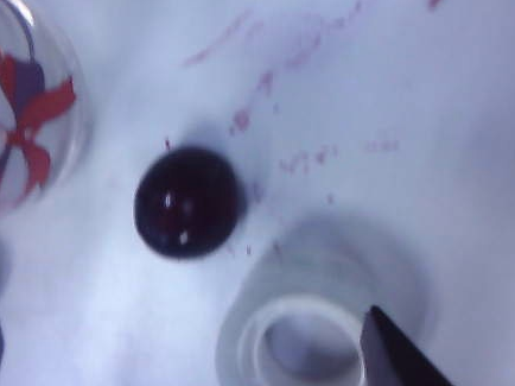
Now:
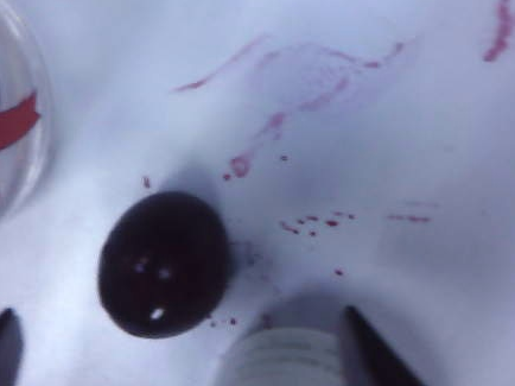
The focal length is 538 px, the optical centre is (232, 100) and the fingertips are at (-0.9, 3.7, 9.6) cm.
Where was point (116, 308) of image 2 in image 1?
[151, 235]
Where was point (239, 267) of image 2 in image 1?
[248, 205]
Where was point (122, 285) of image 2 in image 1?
[154, 217]
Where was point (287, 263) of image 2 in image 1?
[287, 196]
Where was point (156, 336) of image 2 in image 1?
[186, 259]
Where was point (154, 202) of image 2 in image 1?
[174, 155]
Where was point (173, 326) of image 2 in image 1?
[198, 249]
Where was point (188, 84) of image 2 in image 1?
[192, 58]
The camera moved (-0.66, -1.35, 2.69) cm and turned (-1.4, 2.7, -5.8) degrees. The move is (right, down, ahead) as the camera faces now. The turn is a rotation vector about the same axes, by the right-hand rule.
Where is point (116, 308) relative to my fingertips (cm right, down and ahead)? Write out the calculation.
Match in image 1: (151, 235)
Lens distortion: small
With the camera's turn undone = (151, 235) rotated by (1.4, -2.7, 5.8) degrees = (113, 212)
Parallax in y = 212 - 308 = -96 px
Pixels from centre = 212 - 100 = 112 px
Depth = (focal length * move down - pixels from centre * move ahead) / parallax = (538 * (-1.35) - 112 * 2.69) / (-96) = (-726.3 - 301.28) / (-96) = -1027.58 / (-96) = 10.7 cm
Right of the camera = (x - centre x) * depth / focal length = (116 - 232) * 10.7 / 538 = -2.3 cm
Down from the camera = (y - centre y) * depth / focal length = (308 - 100) * 10.7 / 538 = 4.1 cm
Offset = (right, down, depth) - fingertips = (-2.3, 4.1, 10.7) - (-0.9, 3.7, 9.6) = (-1.4, 0.4, 1.1) cm
If I closed now, would that point be between the fingertips? maybe
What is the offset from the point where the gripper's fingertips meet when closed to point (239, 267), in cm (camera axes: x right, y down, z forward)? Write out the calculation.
Match in image 1: (248, 205)
Lens distortion: small
With the camera's turn undone = (248, 205) rotated by (1.4, -2.7, 5.8) degrees = (213, 191)
Parallax in y = 191 - 267 = -76 px
Pixels from centre = 191 - 100 = 91 px
Depth = (focal length * move down - pixels from centre * move ahead) / parallax = (538 * (-1.35) - 91 * 2.69) / (-76) = (-726.3 - 244.79) / (-76) = -971.09 / (-76) = 12.8 cm
Right of the camera = (x - centre x) * depth / focal length = (239 - 232) * 12.8 / 538 = 0.2 cm
Down from the camera = (y - centre y) * depth / focal length = (267 - 100) * 12.8 / 538 = 4.0 cm
Offset = (right, down, depth) - fingertips = (0.2, 4.0, 12.8) - (-0.9, 3.7, 9.6) = (1.1, 0.3, 3.2) cm
If I closed now, would that point be between the fingertips? no
